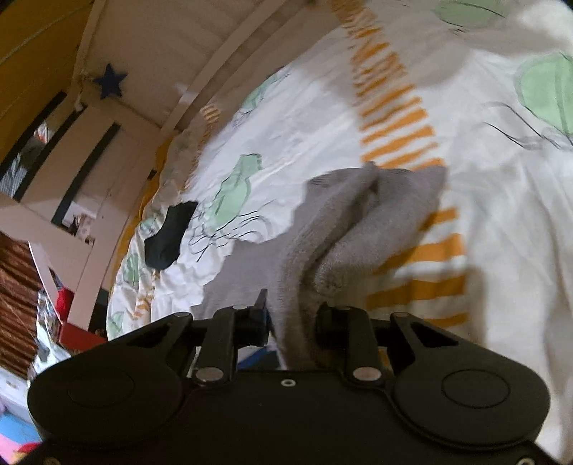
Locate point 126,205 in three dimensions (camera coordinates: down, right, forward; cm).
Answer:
(-16.2, -85.0, 119.1)

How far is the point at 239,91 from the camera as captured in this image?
3.376 feet

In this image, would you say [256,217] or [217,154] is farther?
[217,154]

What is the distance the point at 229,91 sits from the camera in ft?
3.61

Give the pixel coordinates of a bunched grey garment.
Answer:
(343, 229)

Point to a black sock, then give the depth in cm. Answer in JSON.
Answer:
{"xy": [170, 233], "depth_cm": 75.7}

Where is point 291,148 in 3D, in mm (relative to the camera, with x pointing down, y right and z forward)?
(-160, 2, 468)

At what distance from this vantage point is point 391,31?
0.35 meters

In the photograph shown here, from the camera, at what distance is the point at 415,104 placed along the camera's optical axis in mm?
263

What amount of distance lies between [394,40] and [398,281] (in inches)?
16.07

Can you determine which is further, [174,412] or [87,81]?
[87,81]

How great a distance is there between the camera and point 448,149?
8.15 inches

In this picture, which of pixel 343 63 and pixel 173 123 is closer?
pixel 343 63

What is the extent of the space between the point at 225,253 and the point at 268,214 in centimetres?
12.0

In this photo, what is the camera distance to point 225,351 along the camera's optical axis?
0.218ft

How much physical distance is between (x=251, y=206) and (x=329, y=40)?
491 mm

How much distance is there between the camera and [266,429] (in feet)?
0.14

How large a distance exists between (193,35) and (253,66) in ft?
1.14

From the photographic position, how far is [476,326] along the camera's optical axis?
130mm
